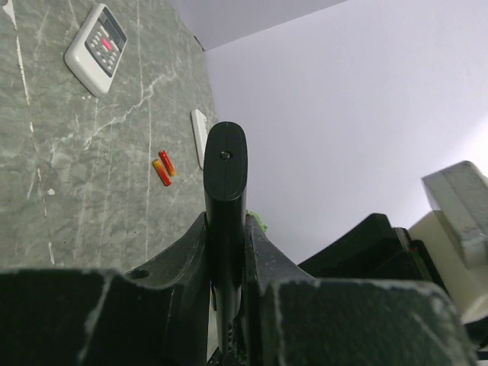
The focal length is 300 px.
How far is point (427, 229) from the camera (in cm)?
18.0
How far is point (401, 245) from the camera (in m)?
0.185
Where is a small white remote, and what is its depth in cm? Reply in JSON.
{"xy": [94, 53], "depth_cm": 32.9}
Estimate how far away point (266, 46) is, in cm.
86.6
